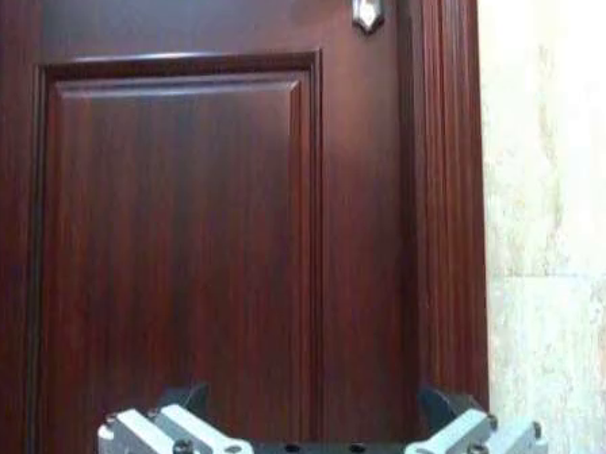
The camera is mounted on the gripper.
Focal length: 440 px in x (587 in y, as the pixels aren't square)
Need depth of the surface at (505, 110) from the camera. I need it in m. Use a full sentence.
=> In camera coordinates, the surface at (505, 110) has a depth of 0.552 m.
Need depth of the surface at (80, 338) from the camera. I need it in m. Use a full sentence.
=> In camera coordinates, the surface at (80, 338) has a depth of 0.647 m.
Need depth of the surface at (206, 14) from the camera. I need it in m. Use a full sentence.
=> In camera coordinates, the surface at (206, 14) has a depth of 0.683 m.
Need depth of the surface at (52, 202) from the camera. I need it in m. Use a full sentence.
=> In camera coordinates, the surface at (52, 202) has a depth of 0.666 m.
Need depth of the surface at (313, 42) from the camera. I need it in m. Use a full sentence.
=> In camera coordinates, the surface at (313, 42) has a depth of 0.673 m.
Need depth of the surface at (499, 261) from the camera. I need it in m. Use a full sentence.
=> In camera coordinates, the surface at (499, 261) has a depth of 0.534 m.
